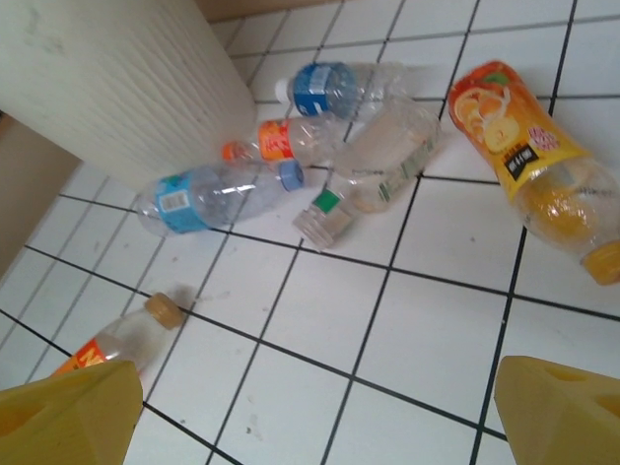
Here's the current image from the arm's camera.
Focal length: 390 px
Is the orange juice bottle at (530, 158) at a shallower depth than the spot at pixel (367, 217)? yes
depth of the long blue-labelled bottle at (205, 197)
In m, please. around 0.414 m
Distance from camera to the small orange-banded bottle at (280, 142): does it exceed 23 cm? yes
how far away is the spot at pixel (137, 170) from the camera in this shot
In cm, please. around 46.0 cm
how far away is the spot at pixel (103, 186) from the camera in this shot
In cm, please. around 62.0 cm
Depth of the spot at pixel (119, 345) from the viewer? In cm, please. around 37.7 cm
